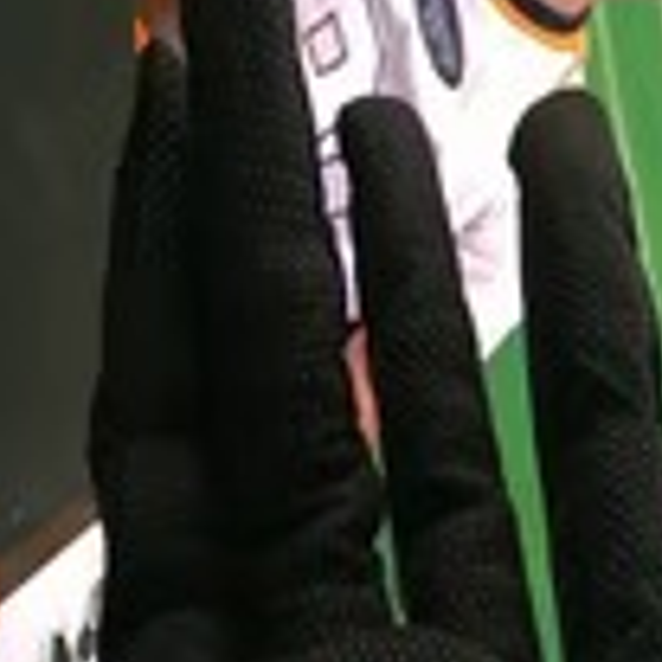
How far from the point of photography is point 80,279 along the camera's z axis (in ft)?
0.997

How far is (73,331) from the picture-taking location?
0.953 feet

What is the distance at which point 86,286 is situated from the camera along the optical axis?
306 millimetres

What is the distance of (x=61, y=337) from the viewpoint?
11.11 inches

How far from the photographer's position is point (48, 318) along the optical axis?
0.277 meters

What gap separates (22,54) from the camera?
0.976 ft

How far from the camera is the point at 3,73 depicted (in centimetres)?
28.1

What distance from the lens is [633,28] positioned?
129.6 cm

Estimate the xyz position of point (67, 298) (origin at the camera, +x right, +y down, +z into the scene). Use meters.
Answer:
(-0.101, -0.007, 0.292)

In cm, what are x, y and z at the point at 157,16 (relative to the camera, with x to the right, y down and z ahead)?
(-10.0, -10.3, 43.7)

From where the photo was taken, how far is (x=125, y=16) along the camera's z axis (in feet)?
1.301
